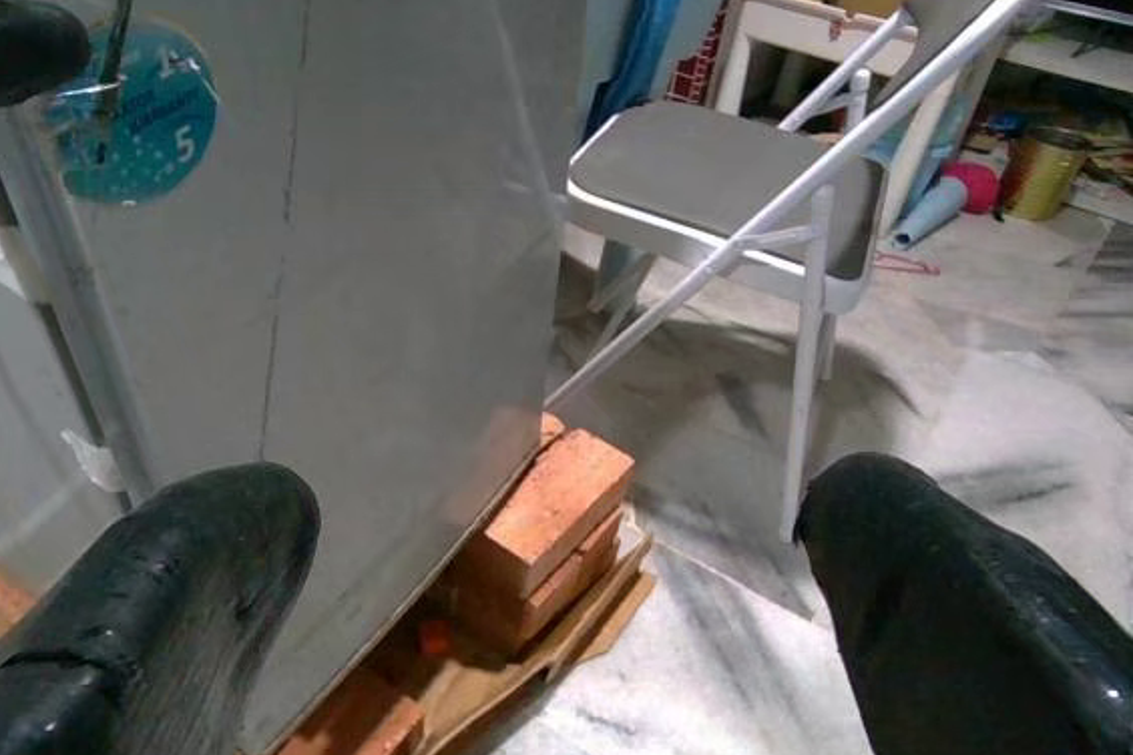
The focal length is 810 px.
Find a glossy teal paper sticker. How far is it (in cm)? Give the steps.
Pixel: (145, 113)
Edges: (87, 197), (184, 35)
Apparent size = sqrt((184 - 87)^2 + (197 - 35)^2) = 189 px
Actual size ≈ 7.5 cm
Distance from the camera = focal length * actual size / apparent size = 810 * 7.5 / 189 = 32.1 cm
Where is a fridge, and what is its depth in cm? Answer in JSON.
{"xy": [392, 278], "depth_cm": 51.4}
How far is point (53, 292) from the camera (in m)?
0.339
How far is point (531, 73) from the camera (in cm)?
57.1
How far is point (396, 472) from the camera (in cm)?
63.1
